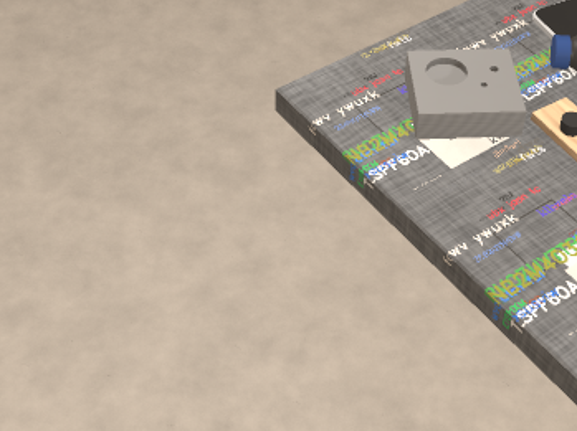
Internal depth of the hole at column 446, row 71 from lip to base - 0.007 meters
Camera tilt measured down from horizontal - 48°
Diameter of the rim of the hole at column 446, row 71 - 0.037 meters
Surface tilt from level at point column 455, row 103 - 0°
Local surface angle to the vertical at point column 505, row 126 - 0°
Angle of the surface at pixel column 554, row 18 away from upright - 89°
